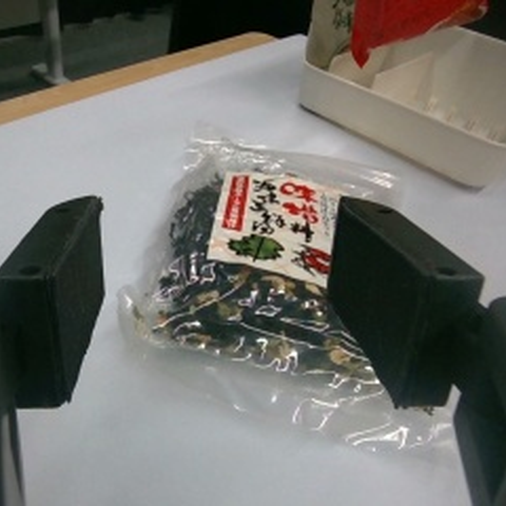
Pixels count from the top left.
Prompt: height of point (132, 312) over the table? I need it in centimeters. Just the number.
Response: 2

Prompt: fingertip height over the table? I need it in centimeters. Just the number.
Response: 15

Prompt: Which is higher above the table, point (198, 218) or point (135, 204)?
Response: point (198, 218)

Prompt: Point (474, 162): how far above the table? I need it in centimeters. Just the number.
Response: 3

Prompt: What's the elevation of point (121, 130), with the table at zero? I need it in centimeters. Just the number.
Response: 0

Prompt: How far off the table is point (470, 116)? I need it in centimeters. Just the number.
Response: 2

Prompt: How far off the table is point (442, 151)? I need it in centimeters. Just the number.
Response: 3

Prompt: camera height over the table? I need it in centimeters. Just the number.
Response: 22

